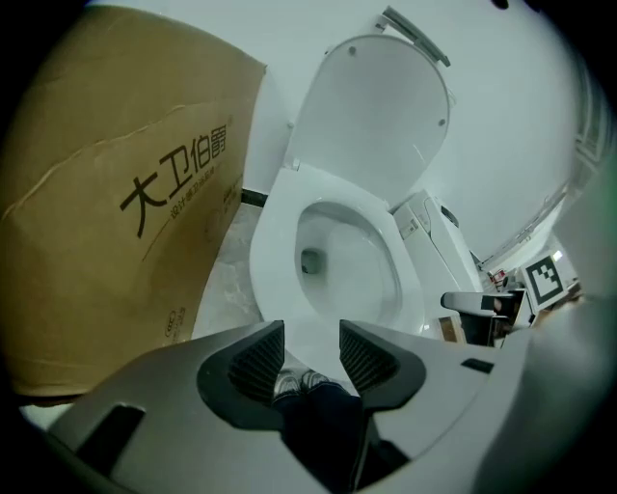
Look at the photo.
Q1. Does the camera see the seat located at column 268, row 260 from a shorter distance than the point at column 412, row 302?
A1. Yes.

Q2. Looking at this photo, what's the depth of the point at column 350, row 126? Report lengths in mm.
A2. 265 millimetres.

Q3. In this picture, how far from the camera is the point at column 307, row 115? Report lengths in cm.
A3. 24.5 centimetres.

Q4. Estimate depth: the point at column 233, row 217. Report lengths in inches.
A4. 27.1 inches.

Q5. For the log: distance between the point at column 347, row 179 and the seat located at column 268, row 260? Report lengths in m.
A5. 0.311 metres.

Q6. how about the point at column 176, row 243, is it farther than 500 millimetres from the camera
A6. No.

